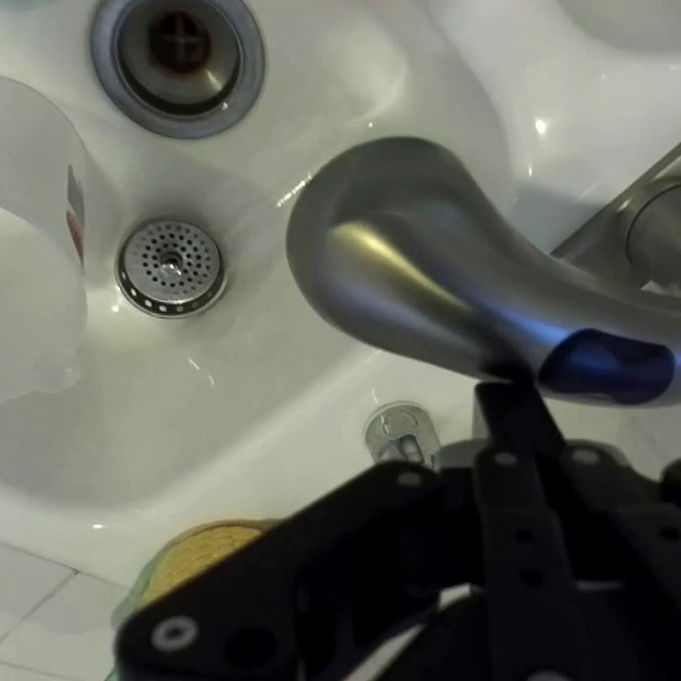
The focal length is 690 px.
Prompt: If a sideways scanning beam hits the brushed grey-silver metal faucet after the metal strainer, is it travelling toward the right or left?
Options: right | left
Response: right

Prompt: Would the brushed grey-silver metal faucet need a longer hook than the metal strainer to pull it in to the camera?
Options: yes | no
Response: no

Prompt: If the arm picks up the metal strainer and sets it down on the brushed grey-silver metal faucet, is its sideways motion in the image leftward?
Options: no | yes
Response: no

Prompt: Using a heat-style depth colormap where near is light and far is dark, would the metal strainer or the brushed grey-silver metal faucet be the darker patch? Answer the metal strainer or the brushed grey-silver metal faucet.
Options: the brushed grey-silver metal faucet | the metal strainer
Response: the metal strainer

